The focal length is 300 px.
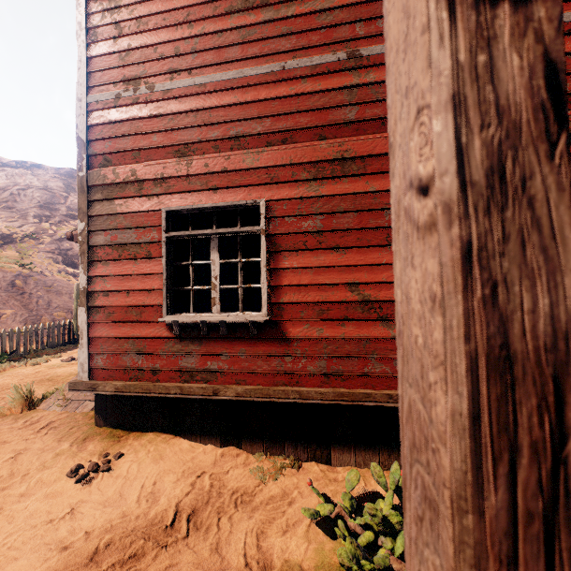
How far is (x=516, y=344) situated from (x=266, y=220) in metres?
3.59

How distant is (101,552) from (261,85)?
5109 mm

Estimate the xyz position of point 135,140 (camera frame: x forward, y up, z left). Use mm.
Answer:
(4141, 1993, 2071)

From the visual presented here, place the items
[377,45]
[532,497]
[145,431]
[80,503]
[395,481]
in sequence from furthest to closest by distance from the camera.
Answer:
[145,431], [377,45], [80,503], [395,481], [532,497]

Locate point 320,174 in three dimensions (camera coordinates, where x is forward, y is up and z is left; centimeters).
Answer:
(364, 134, -43)

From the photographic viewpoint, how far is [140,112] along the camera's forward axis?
4131 millimetres

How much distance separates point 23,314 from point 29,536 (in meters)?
14.0

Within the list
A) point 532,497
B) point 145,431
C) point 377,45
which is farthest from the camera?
point 145,431

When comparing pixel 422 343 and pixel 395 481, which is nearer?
pixel 422 343

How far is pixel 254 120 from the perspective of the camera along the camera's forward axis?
3.83 meters

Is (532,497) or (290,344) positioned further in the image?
(290,344)

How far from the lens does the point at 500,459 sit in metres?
0.32

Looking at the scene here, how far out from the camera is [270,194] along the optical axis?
375 centimetres

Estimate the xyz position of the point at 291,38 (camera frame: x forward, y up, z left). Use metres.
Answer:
(3.76, 3.08, -0.08)

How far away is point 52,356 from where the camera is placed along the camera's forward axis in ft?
31.2

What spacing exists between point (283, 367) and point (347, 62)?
3.77 metres

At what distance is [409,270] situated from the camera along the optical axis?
40 cm

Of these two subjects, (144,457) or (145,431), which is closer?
(144,457)

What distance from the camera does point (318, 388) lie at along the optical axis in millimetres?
3546

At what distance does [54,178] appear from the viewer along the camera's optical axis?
127 feet

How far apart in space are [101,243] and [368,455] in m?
4.46

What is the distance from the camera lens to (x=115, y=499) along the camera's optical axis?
311 cm

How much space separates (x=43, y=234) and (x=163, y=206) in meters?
28.7
